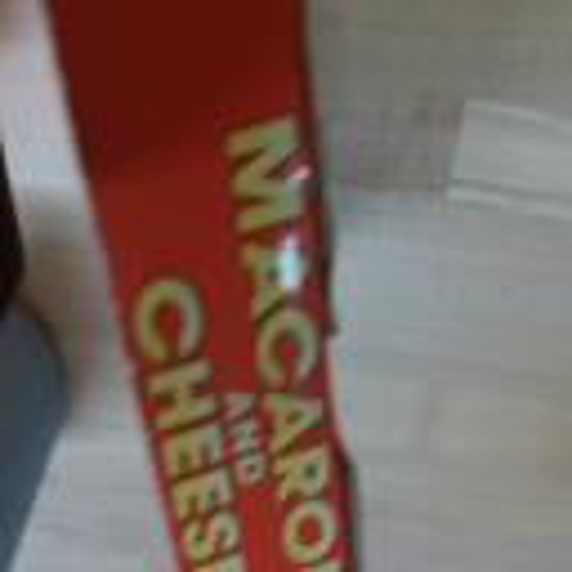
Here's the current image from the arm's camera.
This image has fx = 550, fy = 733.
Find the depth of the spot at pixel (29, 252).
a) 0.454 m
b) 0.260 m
b) 0.260 m
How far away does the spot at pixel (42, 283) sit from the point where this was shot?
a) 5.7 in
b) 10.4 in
b) 10.4 in
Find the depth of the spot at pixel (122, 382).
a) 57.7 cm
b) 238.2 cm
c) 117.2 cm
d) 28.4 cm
d) 28.4 cm
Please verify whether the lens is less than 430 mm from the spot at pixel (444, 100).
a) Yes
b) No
a) Yes
